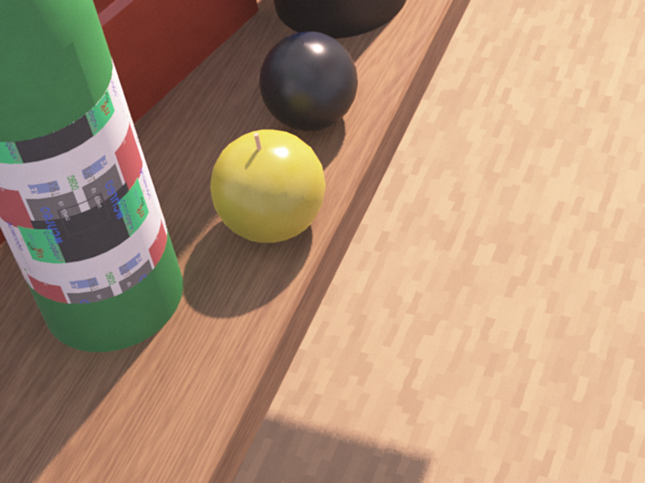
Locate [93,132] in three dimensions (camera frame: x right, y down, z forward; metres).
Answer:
(-0.101, -0.048, 0.556)

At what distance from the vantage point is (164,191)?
72.5 cm

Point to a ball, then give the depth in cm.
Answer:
(308, 81), 70.2 cm

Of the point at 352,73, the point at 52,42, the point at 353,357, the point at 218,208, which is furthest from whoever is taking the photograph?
the point at 353,357

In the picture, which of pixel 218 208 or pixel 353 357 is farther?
pixel 353 357

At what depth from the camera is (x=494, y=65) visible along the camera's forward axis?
1790 mm

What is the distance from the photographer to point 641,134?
1.662 m

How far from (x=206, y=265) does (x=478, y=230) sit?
3.083 feet

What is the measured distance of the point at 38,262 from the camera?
0.605m

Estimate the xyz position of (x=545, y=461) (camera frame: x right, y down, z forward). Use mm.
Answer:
(238, 235, 1355)

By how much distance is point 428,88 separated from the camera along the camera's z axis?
1775 millimetres

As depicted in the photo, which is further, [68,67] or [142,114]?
[142,114]

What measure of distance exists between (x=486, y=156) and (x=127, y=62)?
3.237 ft

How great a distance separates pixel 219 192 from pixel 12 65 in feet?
0.555

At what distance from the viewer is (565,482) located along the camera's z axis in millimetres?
1335

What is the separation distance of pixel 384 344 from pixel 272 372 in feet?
2.789

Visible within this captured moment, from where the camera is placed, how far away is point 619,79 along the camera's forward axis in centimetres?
173.8

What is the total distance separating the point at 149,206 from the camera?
61.6 cm
